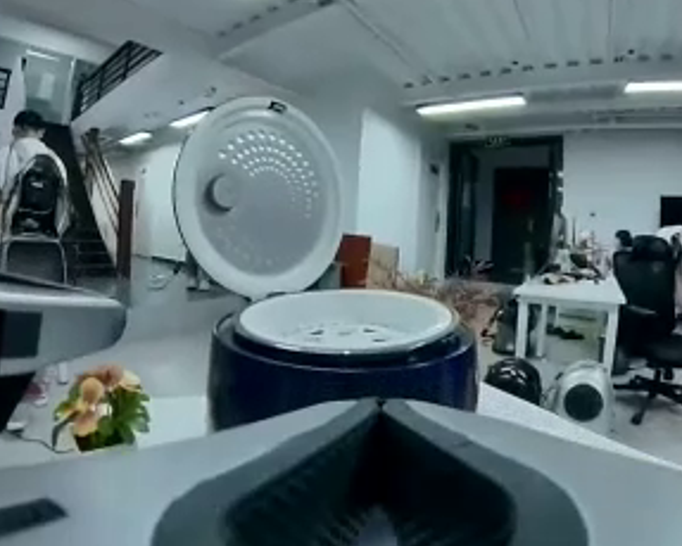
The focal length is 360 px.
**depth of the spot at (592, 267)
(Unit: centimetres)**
The depth is 245.4 centimetres.

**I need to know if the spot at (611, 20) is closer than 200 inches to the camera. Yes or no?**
yes

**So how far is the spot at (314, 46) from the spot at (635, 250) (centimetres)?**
Best guess: 327.7 centimetres.

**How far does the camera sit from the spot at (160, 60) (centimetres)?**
It's 343.7 centimetres away.

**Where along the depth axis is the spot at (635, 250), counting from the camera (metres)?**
Roughly 1.879 metres from the viewpoint.

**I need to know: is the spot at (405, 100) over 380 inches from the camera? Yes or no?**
no

